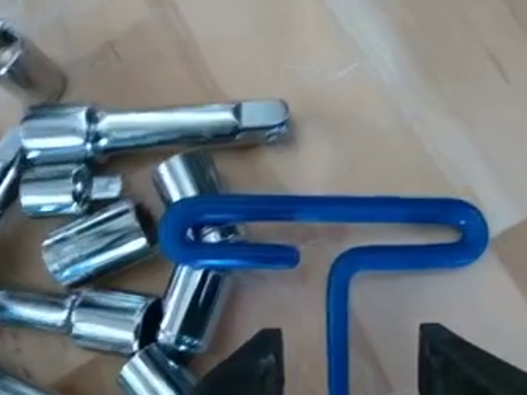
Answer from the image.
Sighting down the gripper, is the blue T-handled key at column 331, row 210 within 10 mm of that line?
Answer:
no
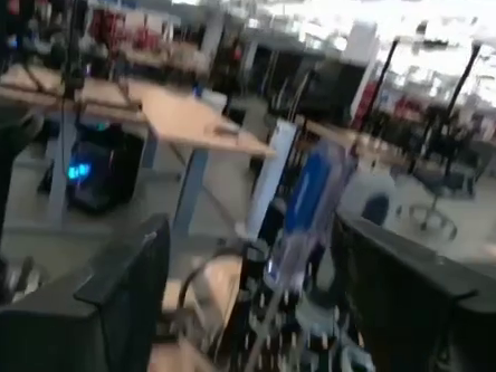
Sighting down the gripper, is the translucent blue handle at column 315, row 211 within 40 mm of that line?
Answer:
no
